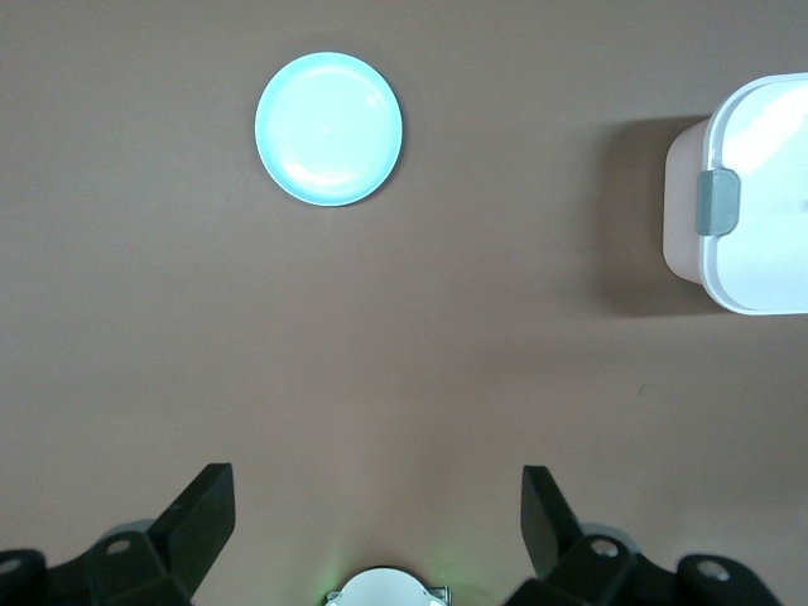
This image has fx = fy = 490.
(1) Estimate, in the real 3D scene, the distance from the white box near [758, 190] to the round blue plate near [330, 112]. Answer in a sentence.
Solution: A string stretched from the white box to the round blue plate would measure 48.7 cm.
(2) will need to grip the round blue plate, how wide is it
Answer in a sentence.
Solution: Edge to edge, the round blue plate spans 18.5 cm.
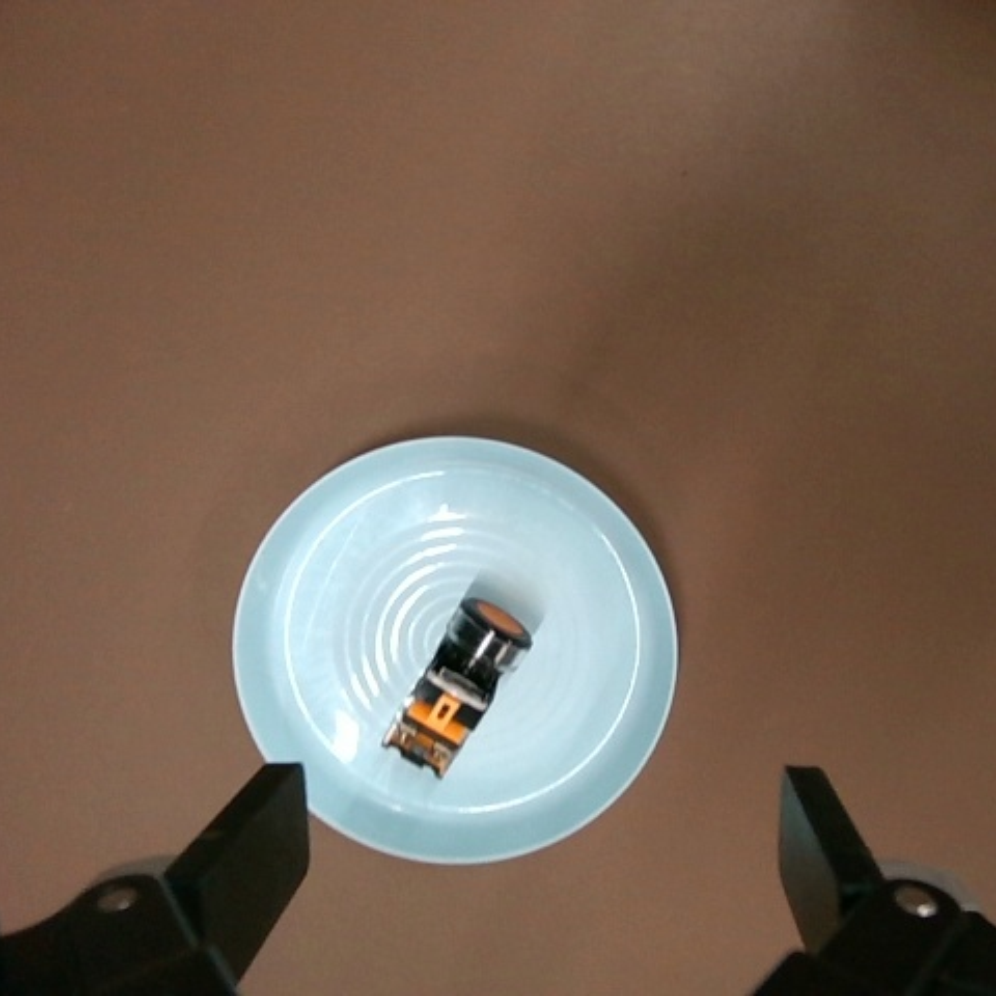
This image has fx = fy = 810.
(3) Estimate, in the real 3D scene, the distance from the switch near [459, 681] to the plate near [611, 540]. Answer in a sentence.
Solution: A string stretched from the switch to the plate would measure 8.4 cm.
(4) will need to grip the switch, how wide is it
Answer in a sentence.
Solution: Edge to edge, the switch spans 2.9 cm.
